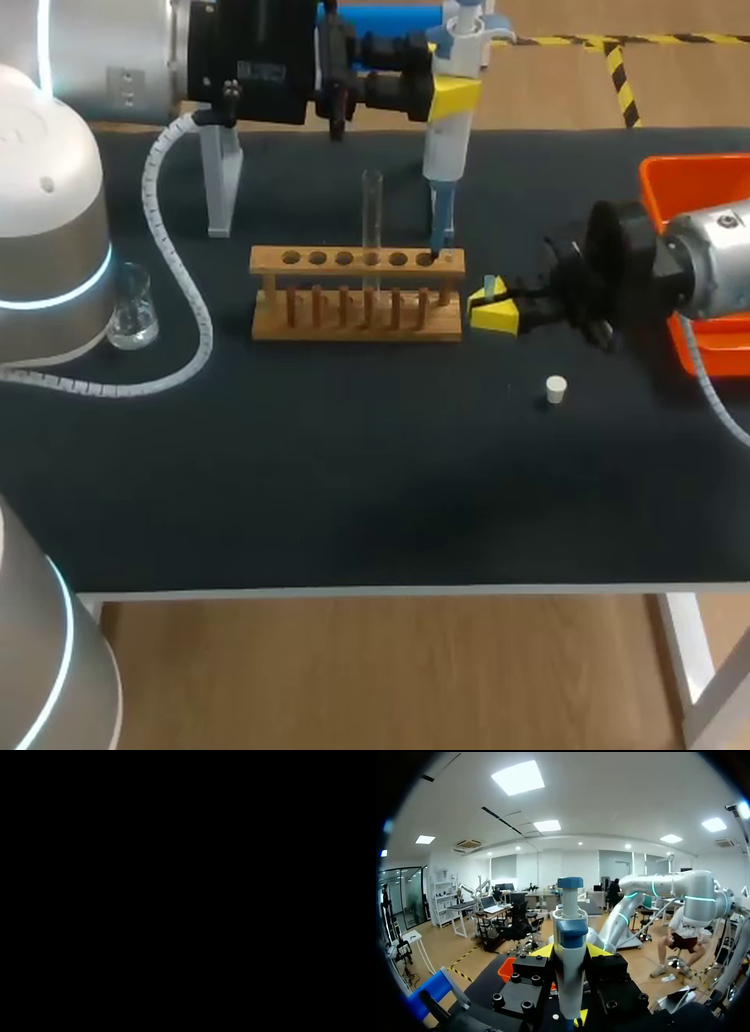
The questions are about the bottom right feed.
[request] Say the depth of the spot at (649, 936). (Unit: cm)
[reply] roughly 235.6cm
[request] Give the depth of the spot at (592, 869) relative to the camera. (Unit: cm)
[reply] roughly 506.3cm
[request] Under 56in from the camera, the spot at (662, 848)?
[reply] no
